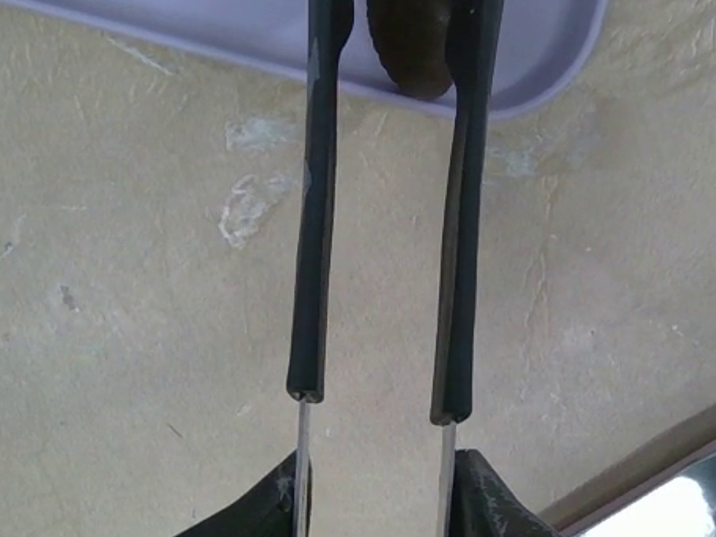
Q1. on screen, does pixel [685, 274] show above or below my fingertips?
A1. above

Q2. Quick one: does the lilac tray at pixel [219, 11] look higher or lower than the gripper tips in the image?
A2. higher

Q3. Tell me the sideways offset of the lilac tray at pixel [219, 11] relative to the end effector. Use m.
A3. left by 0.050 m

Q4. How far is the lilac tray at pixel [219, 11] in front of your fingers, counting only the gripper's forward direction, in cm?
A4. 11.6 cm

